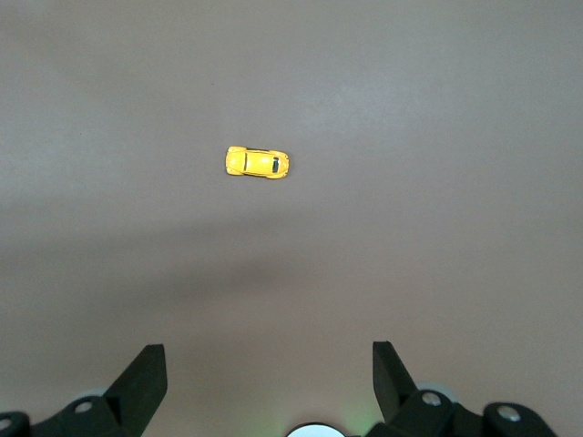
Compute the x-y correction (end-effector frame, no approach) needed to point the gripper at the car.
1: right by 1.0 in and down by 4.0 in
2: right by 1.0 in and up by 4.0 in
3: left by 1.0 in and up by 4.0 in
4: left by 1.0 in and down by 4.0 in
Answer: 3: left by 1.0 in and up by 4.0 in
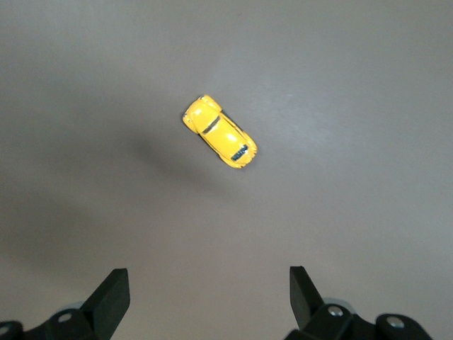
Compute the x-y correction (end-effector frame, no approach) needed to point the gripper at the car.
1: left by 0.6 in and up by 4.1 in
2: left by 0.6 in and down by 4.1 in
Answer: 1: left by 0.6 in and up by 4.1 in
